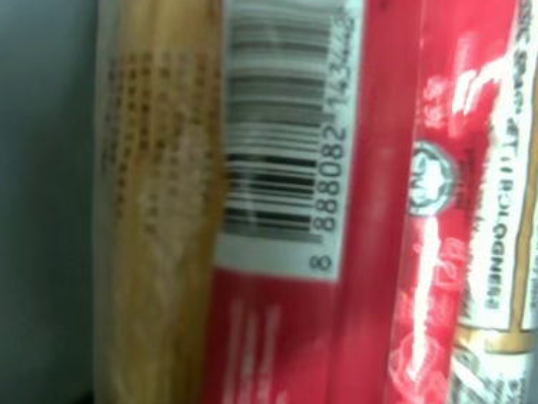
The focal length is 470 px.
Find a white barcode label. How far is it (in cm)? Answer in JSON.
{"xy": [294, 25], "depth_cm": 5.4}
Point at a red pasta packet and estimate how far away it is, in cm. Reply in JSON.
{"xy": [364, 49], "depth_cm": 5.5}
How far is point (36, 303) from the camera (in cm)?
9.3
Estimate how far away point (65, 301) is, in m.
0.093
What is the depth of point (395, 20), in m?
0.055
